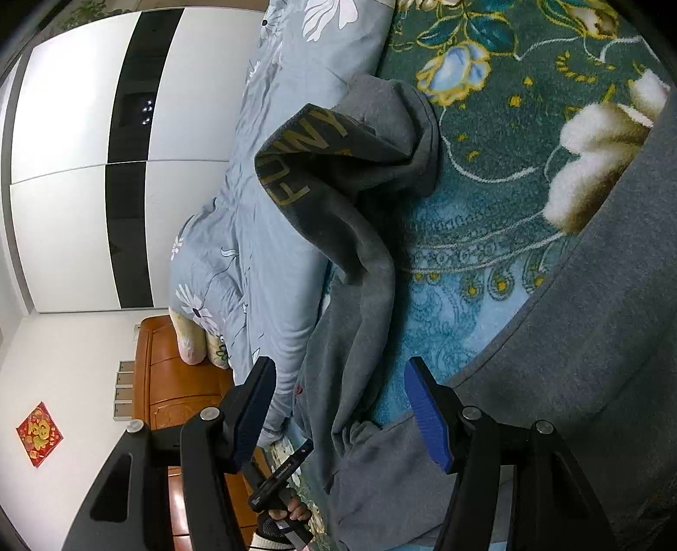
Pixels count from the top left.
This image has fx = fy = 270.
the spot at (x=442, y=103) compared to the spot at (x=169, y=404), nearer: The spot at (x=442, y=103)
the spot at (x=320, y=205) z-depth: 18.1 cm
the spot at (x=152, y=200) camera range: 121.4 cm
